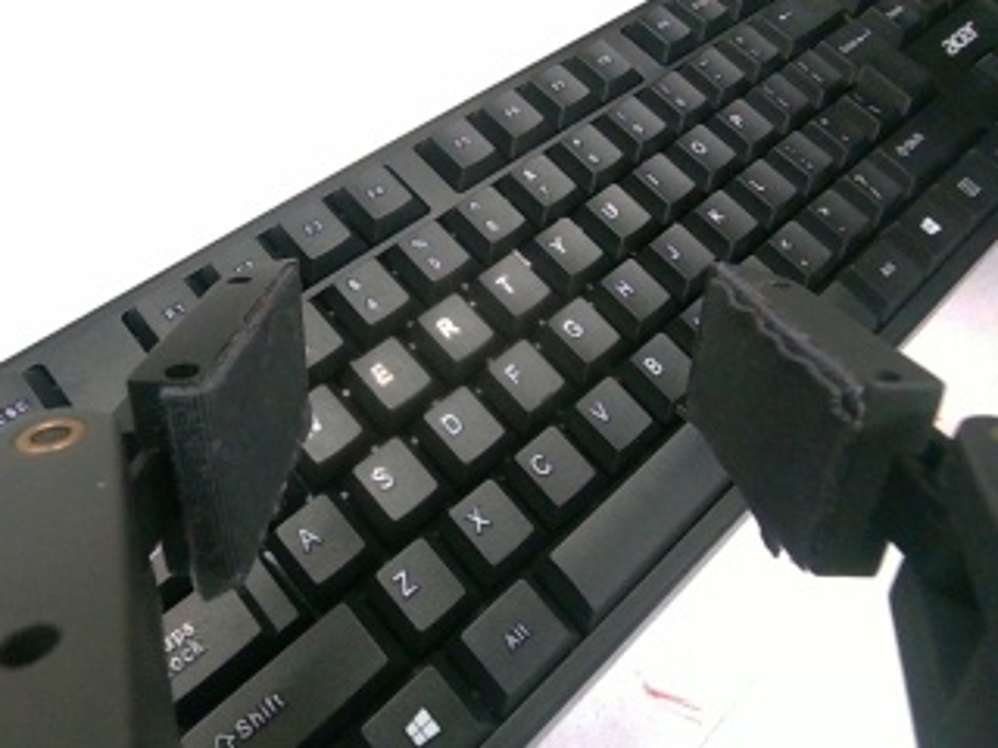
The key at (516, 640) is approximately 1.9 cm in width.
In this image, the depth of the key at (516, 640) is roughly 13.0 cm.
